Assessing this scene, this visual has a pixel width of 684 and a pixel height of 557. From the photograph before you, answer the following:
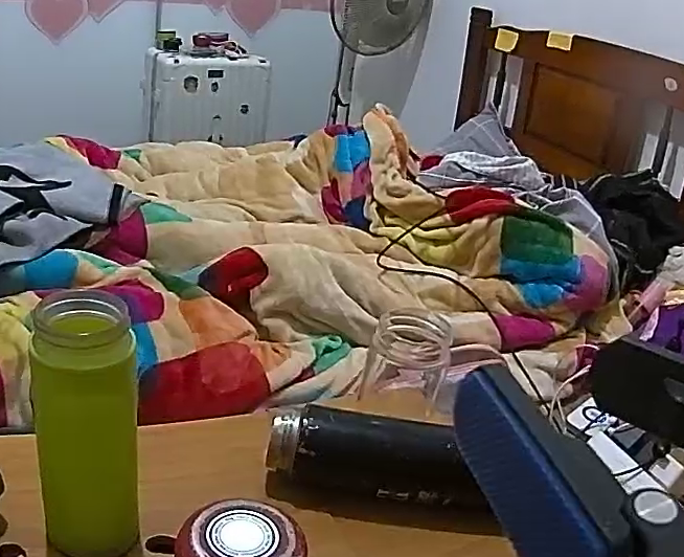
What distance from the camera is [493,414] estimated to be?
0.118m

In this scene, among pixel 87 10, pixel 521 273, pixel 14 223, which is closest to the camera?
pixel 14 223

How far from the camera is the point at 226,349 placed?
76.0 centimetres

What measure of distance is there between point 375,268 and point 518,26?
3.717ft

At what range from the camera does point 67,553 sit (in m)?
0.374

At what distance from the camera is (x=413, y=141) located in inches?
89.43

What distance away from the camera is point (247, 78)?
1.918 metres

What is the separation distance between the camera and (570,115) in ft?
5.225

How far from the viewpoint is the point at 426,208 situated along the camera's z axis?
1078mm

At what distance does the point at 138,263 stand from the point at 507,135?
1246mm

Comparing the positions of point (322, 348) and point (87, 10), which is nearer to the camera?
point (322, 348)

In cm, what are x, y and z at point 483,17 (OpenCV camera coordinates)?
(45.6, -75.9, 180.4)

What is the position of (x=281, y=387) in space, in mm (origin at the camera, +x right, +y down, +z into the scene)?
(-70, 133, 779)

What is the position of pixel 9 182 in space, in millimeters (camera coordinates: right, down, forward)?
(-513, -143, 899)

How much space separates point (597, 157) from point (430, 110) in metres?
0.773

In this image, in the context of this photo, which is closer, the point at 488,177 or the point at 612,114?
the point at 488,177

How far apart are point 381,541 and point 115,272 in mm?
533

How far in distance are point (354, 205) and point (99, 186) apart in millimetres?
464

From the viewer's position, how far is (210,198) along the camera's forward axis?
120.1 centimetres

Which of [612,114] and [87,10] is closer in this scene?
[612,114]

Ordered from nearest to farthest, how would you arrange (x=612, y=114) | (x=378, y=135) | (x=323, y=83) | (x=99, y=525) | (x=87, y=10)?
(x=99, y=525), (x=378, y=135), (x=612, y=114), (x=87, y=10), (x=323, y=83)

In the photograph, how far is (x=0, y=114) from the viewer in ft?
6.571

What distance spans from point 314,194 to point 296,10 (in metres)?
1.381
